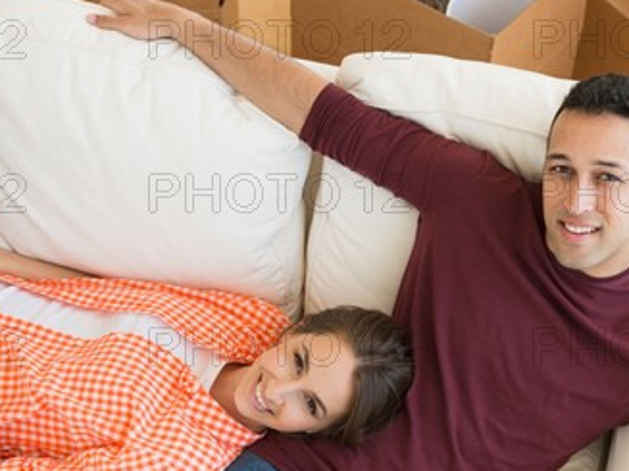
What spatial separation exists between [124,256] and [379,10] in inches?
26.6

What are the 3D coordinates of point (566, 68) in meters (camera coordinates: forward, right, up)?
(2.25, 0.51, 0.34)

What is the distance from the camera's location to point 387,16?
206cm

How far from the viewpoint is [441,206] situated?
63.4 inches

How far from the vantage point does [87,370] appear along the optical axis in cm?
164

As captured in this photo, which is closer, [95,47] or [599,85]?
[599,85]

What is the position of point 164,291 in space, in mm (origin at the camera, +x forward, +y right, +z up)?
(1779, -238, -89)

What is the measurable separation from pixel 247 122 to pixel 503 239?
0.42 metres

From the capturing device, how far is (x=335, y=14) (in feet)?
7.12

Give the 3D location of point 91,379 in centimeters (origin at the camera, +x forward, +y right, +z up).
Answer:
(162, -32, -21)

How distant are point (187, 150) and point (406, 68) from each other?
355 millimetres

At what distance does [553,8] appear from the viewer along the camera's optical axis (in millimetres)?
2068

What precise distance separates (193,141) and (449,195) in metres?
0.40

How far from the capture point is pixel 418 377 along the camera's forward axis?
1.57 m

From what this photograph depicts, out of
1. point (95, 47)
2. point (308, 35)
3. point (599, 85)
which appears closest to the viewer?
point (599, 85)

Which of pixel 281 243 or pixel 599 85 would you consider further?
pixel 281 243

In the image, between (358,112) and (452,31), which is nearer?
(358,112)

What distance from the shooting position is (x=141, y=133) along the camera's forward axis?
1.71 meters

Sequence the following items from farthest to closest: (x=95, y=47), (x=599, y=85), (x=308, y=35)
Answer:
(x=308, y=35) → (x=95, y=47) → (x=599, y=85)

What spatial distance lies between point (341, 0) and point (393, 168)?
0.61m

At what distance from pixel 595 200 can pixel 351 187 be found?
405 millimetres

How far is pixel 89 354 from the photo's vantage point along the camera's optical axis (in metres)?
1.67

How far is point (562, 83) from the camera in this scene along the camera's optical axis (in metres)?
1.66
